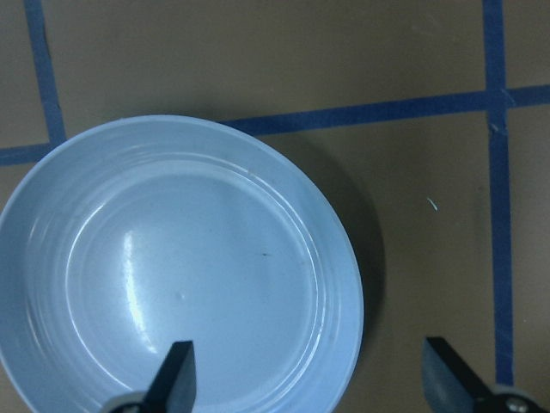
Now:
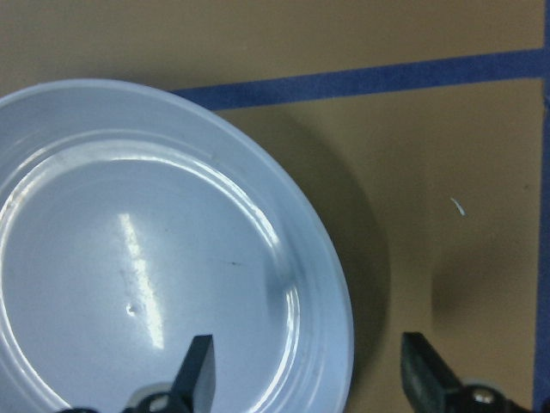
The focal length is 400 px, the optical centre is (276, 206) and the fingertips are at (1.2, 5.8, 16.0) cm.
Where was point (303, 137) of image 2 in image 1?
[317, 156]
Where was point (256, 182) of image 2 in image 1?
[284, 190]
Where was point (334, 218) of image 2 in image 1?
[342, 216]
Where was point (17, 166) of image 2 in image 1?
[87, 184]
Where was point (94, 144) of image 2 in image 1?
[152, 164]
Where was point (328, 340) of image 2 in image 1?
[341, 310]
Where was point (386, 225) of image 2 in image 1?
[381, 220]
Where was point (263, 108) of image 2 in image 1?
[286, 135]
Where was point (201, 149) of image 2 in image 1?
[240, 166]
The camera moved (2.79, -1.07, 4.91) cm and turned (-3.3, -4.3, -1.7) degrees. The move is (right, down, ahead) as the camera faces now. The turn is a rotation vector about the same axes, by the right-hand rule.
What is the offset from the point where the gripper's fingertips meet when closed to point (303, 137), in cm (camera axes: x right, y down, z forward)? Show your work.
Same point in image 1: (317, 156)
Lens distortion: small
Corrected for the turn = (317, 156) rotated by (3.3, 4.3, 1.7) degrees = (350, 133)
Disparity in x = 350 - 303 = 47 px
Pixels from centre = 350 - 276 = 74 px
Depth = (focal length · move right - pixels from centre · move ahead) / disparity = (400 · 2.79 - 74 · 4.91) / 47 = (1116 - 363.34) / 47 = 752.66 / 47 = 16.0 cm
Right of the camera = (x - centre x) · depth / focal length = (303 - 276) · 16.0 / 400 = 1.1 cm
Down from the camera = (y - centre y) · depth / focal length = (137 - 206) · 16.0 / 400 = -2.8 cm
Offset = (right, down, depth) - fingertips = (1.1, -2.8, 16.0) - (1.2, 5.8, 16.0) = (-0.1, -8.6, 0.0) cm
Is that point where the fingertips would close? no
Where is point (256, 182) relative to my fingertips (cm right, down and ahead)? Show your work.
Same point in image 1: (284, 190)
Lens distortion: small
Corrected for the turn = (284, 190) rotated by (3.3, 4.3, 1.7) degrees = (315, 167)
Disparity in x = 315 - 256 = 59 px
Pixels from centre = 315 - 276 = 39 px
Depth = (focal length · move right - pixels from centre · move ahead) / disparity = (400 · 2.79 - 39 · 4.91) / 59 = (1116 - 191.49) / 59 = 924.51 / 59 = 15.7 cm
Right of the camera = (x - centre x) · depth / focal length = (256 - 276) · 15.7 / 400 = -0.8 cm
Down from the camera = (y - centre y) · depth / focal length = (182 - 206) · 15.7 / 400 = -0.9 cm
Offset = (right, down, depth) - fingertips = (-0.8, -0.9, 15.7) - (1.2, 5.8, 16.0) = (-2.0, -6.7, -0.3) cm
Is that point where the fingertips would close? no
